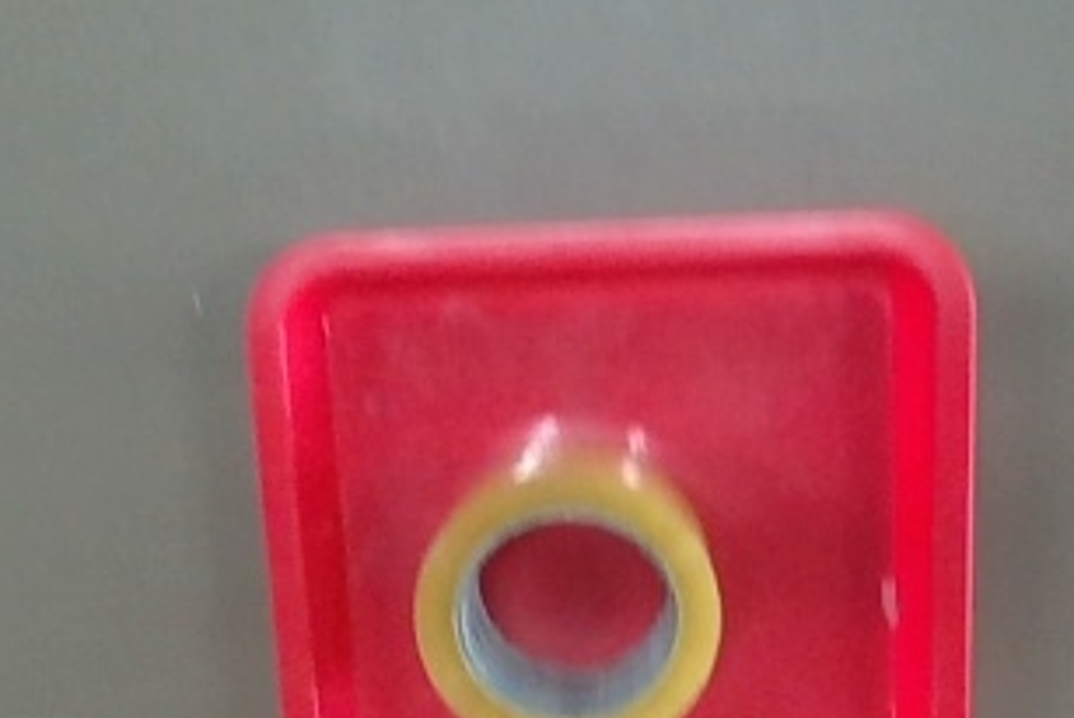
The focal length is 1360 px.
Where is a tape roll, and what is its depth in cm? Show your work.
Position in the image: (550, 712)
Endpoints: (426, 659), (711, 564)
Span in the image = √((711 − 426)² + (659 − 564)²) = 300 px
Real span ≈ 11.1 cm
Distance = focal length × real span ÷ span in the image = 1360 × 11.1 ÷ 300 = 50.3 cm
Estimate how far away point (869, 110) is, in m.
0.502
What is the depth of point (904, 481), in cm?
52.6
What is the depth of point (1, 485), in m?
0.545
